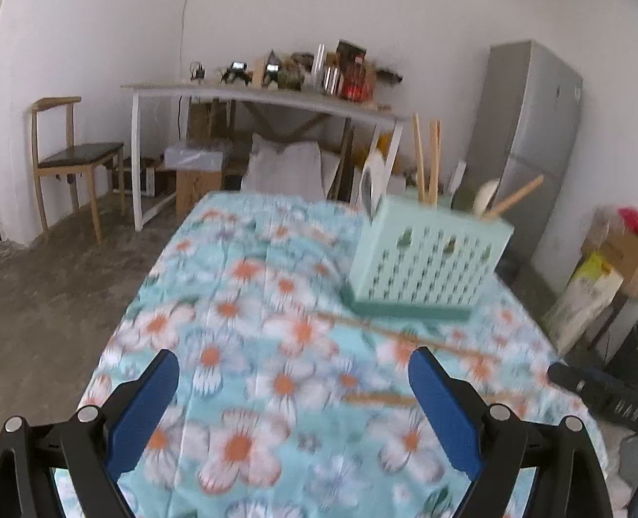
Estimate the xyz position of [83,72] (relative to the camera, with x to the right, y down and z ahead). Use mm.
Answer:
(-1279, -1080, 1035)

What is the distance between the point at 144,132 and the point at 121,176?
0.74 metres

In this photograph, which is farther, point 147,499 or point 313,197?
point 313,197

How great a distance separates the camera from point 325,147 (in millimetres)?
1817

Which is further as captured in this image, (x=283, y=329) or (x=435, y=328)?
(x=435, y=328)

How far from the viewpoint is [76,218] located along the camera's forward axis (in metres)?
1.27

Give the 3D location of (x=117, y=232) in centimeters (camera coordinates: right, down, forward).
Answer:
(-99.8, -14.3, 125.1)

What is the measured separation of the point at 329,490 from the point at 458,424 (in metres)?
0.14

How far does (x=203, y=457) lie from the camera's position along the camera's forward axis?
0.16m

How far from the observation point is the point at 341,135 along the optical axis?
6.965 feet

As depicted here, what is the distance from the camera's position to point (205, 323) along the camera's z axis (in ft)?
0.84

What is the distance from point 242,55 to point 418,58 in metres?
1.39

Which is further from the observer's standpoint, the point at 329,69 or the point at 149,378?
the point at 329,69

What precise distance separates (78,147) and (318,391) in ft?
5.49

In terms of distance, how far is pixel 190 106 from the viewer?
1.59 meters

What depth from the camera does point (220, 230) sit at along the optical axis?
426 mm

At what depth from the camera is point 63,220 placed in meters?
1.22

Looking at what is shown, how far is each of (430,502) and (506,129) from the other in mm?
2228

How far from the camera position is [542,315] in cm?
145.3

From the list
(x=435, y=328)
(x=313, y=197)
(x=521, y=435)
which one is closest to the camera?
(x=521, y=435)

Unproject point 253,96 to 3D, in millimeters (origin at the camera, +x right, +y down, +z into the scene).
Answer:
(-238, -628, 1014)

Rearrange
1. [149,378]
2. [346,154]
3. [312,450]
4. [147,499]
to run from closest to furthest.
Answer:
[149,378]
[147,499]
[312,450]
[346,154]

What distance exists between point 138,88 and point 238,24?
1441 mm
